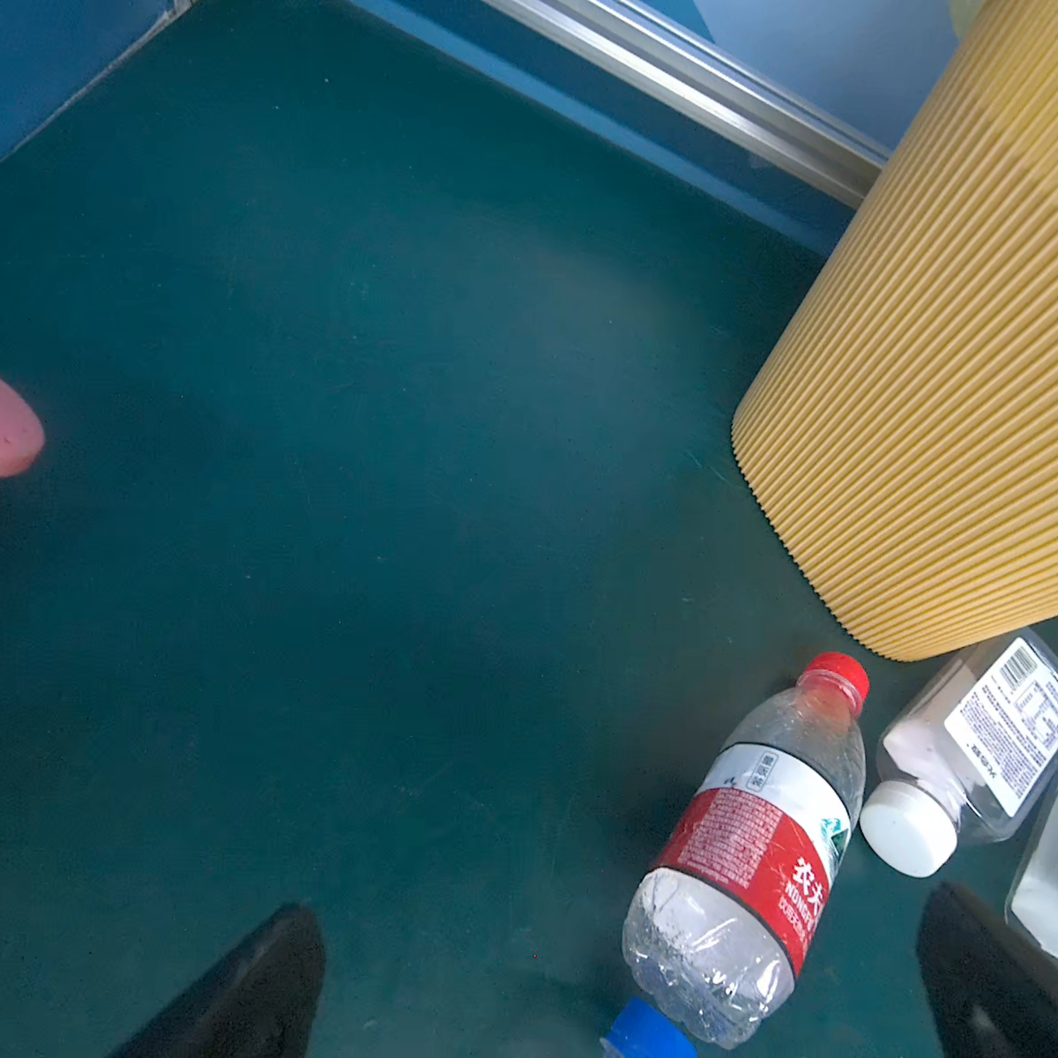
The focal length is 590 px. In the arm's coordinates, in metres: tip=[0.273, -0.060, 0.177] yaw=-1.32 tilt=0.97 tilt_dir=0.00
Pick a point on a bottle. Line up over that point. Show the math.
Bottle: pixel (731, 897)
Where the gripper would land: (461, 910)
Offset right in the image ≈ 0.080 m
Offset up in the image ≈ 0.003 m
Image right, in the arm's axes = (cos(yaw), sin(yaw)) = (cos(-1.32), sin(-1.32)) = (0.248, -0.969)
Image up, in the arm's axes = (-sin(yaw), cos(yaw)) = (0.969, 0.248)
Move = offset right × image right + offset up × image up = 0.080 × (0.248, -0.969) + 0.003 × (0.969, 0.248) = (0.023, -0.077) m
Goal = tip + move = (0.273, -0.060) + (0.023, -0.077) = (0.296, -0.137) m
Length of the move = √(0.023² + (-0.077)²) = 0.080 m
Lined up to begin with (within 0.02 m)? 0.080 ≥ 0.02, so no
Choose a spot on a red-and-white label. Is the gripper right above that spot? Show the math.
Red-and-white label: pixel (760, 835)
Where the gripper would land: (461, 910)
Offset right in the image ≈ 0.095 m
Offset up in the image ≈ 0.022 m
Image right, in the arm's axes = (cos(yaw), sin(yaw)) = (cos(-1.32), sin(-1.32)) = (0.248, -0.969)
Image up, in the arm's axes = (-sin(yaw), cos(yaw)) = (0.969, 0.248)
Move = offset right × image right + offset up × image up = 0.095 × (0.248, -0.969) + 0.022 × (0.969, 0.248) = (0.045, -0.087) m
Goal = tip + move = (0.273, -0.060) + (0.045, -0.087) = (0.318, -0.147) m
Length of the move = √(0.045² + (-0.087)²) = 0.098 m
Lined up (within 0.02 m)? 0.098 ≥ 0.02, so no
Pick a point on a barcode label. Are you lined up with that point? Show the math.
Barcode label: pixel (1019, 666)
Where the gripper would land: (461, 910)
Offset right in the image ≈ 0.289 m
Offset up in the image ≈ 0.109 m
Image right, in the arm's axes = (cos(yaw), sin(yaw)) = (cos(-1.32), sin(-1.32)) = (0.248, -0.969)
Image up, in the arm's axes = (-sin(yaw), cos(yaw)) = (0.969, 0.248)
Move = offset right × image right + offset up × image up = 0.289 × (0.248, -0.969) + 0.109 × (0.969, 0.248) = (0.177, -0.253) m
Goal = tip + move = (0.273, -0.060) + (0.177, -0.253) = (0.450, -0.313) m
Length of the move = √(0.177² + (-0.253)²) = 0.309 m
Lined up (within 0.02 m)? 0.309 ≥ 0.02, so no
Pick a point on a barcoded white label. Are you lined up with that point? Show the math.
Barcoded white label: pixel (1013, 718)
Where the gripper would land: (461, 910)
Offset right in the image ≈ 0.277 m
Offset up in the image ≈ 0.082 m
Image right, in the arm's axes = (cos(yaw), sin(yaw)) = (cos(-1.32), sin(-1.32)) = (0.248, -0.969)
Image up, in the arm's axes = (-sin(yaw), cos(yaw)) = (0.969, 0.248)
Move = offset right × image right + offset up × image up = 0.277 × (0.248, -0.969) + 0.082 × (0.969, 0.248) = (0.148, -0.248) m
Goal = tip + move = (0.273, -0.060) + (0.148, -0.248) = (0.421, -0.308) m
Length of the move = √(0.148² + (-0.248)²) = 0.289 m
Lined up (within 0.02 m)? 0.289 ≥ 0.02, so no
